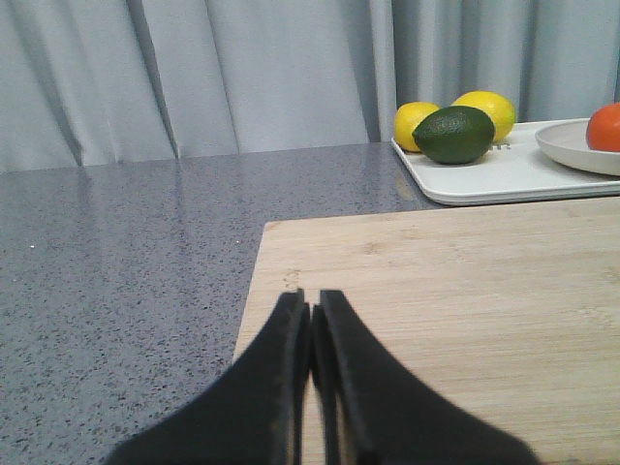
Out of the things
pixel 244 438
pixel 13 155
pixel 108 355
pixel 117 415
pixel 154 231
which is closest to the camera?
pixel 244 438

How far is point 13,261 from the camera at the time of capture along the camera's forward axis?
1.319 feet

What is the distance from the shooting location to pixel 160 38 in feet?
2.029

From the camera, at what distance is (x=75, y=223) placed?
47.6 cm

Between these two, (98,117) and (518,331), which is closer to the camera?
(518,331)

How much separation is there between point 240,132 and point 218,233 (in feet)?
0.973

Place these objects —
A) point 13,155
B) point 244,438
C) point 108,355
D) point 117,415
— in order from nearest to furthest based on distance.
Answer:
1. point 244,438
2. point 117,415
3. point 108,355
4. point 13,155

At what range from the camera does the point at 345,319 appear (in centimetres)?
10.2

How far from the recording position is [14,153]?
2.222 feet

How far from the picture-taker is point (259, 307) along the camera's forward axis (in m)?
0.271

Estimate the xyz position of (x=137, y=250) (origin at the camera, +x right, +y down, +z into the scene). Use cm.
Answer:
(-14.6, 3.3, 40.1)

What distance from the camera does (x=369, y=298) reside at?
0.270m

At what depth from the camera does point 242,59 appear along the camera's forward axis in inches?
25.40

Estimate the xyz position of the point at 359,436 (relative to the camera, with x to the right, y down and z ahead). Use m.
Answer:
(0.006, 0.029, 0.061)

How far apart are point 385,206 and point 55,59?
0.480 metres

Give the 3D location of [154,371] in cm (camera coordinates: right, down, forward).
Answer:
(-8.2, 8.4, 25.1)

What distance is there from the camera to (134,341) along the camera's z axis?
0.277 metres

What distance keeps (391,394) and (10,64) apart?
72.2cm

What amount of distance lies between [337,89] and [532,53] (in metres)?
0.286

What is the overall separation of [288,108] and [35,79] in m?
0.338

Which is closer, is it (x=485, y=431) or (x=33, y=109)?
(x=485, y=431)

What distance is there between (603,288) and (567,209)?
12.0cm

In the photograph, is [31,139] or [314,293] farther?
[31,139]
